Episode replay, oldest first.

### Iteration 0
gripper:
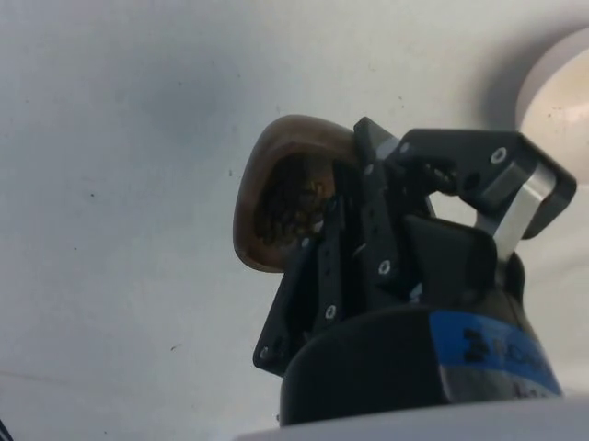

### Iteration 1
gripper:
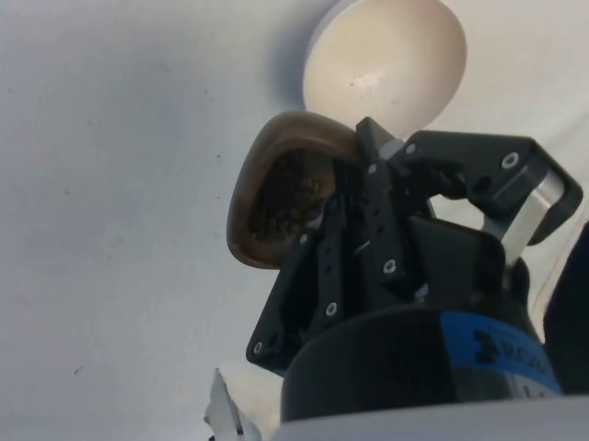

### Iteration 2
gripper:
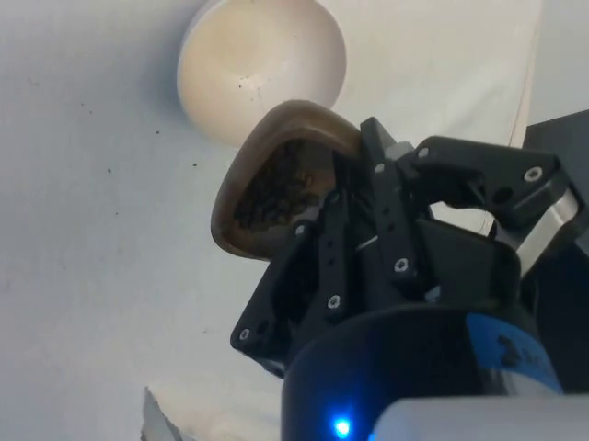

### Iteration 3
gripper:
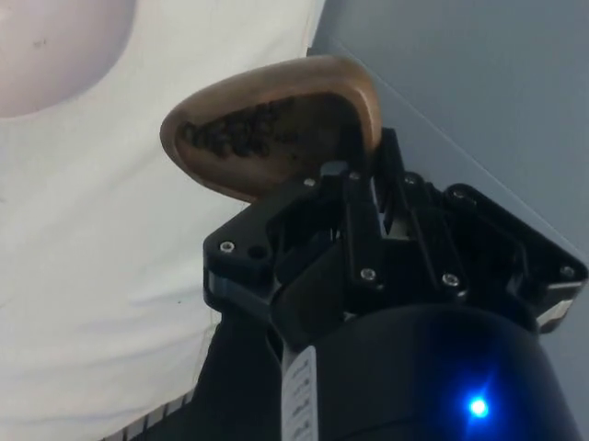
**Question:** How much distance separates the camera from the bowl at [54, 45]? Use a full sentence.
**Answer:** The bowl at [54, 45] has a depth from the camera of 310 millimeters.

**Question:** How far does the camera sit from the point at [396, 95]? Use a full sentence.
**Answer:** Seen from the camera, the point at [396, 95] lies at a depth of 1125 millimeters.

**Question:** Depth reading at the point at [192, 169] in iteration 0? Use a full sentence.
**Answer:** The estimated depth of the point at [192, 169] in iteration 0 from the camera is 447 millimeters.

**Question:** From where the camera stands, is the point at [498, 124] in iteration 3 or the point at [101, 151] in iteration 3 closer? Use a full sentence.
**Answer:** Of the point at [498, 124] in iteration 3 and the point at [101, 151] in iteration 3, nearest the camera position is the point at [101, 151] in iteration 3.

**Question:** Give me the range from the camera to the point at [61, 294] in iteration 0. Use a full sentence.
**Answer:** Seen from the camera, the point at [61, 294] in iteration 0 lies at a depth of 545 millimeters.

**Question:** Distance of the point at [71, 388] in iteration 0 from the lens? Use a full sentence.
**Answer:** The image puts the point at [71, 388] in iteration 0 at a depth of 663 millimeters.

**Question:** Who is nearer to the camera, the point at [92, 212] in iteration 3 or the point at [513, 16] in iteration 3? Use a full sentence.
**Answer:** When the point at [92, 212] in iteration 3 and the point at [513, 16] in iteration 3 are compared by distance to the camera, the closer is the point at [92, 212] in iteration 3.

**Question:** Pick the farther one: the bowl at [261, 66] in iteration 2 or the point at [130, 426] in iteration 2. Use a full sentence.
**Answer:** Comparing the point at [130, 426] in iteration 2 and the bowl at [261, 66] in iteration 2, the more distant object is the point at [130, 426] in iteration 2.

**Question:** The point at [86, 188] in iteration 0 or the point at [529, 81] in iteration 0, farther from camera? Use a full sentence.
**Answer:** When the point at [86, 188] in iteration 0 and the point at [529, 81] in iteration 0 are compared by camera distance, the farther is the point at [86, 188] in iteration 0.

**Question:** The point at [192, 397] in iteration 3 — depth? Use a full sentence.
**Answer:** The depth at the point at [192, 397] in iteration 3 is 1046 millimeters.

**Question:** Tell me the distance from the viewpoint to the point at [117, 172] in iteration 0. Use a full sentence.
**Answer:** The point at [117, 172] in iteration 0 sits 447 millimeters from the camera.

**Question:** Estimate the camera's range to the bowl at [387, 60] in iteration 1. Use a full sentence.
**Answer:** The distance from the camera to the bowl at [387, 60] in iteration 1 comes out to 431 millimeters.

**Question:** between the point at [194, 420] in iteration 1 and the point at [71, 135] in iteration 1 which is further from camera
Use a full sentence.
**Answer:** Out of the point at [194, 420] in iteration 1 and the point at [71, 135] in iteration 1, the one further from the camera is the point at [194, 420] in iteration 1.

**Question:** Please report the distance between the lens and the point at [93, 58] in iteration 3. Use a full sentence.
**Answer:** The depth of the point at [93, 58] in iteration 3 is 305 millimeters.

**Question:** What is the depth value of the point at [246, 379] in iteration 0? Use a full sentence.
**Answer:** The point at [246, 379] in iteration 0 appears at a camera distance of 668 millimeters.

